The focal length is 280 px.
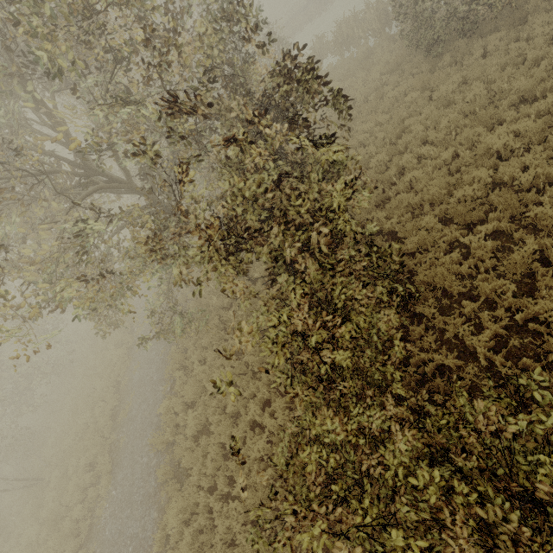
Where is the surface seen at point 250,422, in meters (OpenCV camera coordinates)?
(-0.76, 4.22, 7.96)

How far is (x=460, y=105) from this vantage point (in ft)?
30.5

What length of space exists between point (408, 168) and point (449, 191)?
1.91m

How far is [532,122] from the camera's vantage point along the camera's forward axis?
23.2 ft

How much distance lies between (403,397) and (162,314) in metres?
7.93

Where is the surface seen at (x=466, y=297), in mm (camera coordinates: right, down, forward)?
(4367, 487, 6367)

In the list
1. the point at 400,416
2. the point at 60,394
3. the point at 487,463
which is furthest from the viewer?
the point at 60,394

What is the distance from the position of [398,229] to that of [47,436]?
65.9 feet

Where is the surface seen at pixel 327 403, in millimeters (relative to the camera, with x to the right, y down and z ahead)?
(796, 1960, 4281)

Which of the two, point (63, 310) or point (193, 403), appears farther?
point (193, 403)

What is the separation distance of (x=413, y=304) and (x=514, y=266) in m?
2.17

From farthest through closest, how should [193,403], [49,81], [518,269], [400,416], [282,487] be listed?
[193,403]
[49,81]
[518,269]
[282,487]
[400,416]

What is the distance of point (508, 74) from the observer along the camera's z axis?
343 inches

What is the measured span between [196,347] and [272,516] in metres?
6.64

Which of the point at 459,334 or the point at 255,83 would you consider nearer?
the point at 459,334

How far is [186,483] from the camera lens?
8.20 metres

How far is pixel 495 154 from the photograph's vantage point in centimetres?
747

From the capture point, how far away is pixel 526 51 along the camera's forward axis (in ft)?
28.6

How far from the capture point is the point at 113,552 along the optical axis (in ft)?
27.9

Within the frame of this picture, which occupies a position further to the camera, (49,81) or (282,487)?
(49,81)

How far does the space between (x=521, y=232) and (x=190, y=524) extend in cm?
1100

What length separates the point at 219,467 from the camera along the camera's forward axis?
7875 mm

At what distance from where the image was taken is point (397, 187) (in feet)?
30.2
